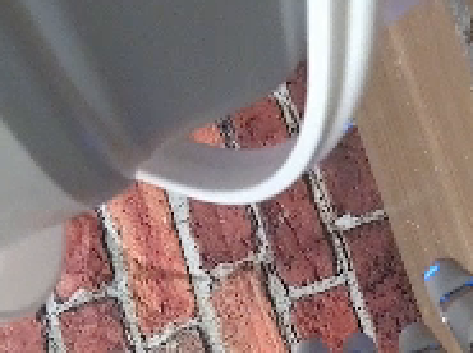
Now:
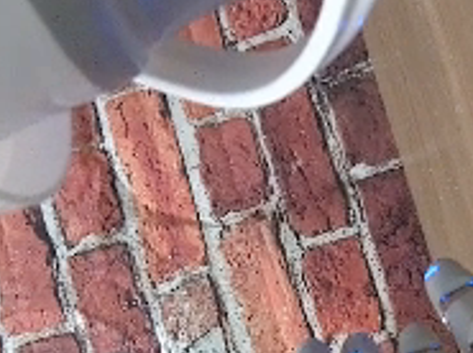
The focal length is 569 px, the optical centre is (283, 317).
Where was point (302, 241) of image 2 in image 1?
[291, 292]
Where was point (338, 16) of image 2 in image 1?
[315, 140]
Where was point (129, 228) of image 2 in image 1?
[118, 282]
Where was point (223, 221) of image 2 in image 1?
[213, 273]
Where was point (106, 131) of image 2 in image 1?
hidden
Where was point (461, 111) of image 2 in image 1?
[441, 170]
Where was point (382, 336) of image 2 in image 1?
out of view
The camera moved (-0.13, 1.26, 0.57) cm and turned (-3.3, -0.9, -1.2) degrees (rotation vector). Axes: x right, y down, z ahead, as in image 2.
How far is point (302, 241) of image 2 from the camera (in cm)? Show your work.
In image 1: (291, 292)
Lens distortion: small, but non-square pixels can throw off triangulation
Estimated depth: about 52.6 cm
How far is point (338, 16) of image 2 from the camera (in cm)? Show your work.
In image 1: (315, 140)
Lens distortion: small, but non-square pixels can throw off triangulation
Estimated depth: about 10.5 cm
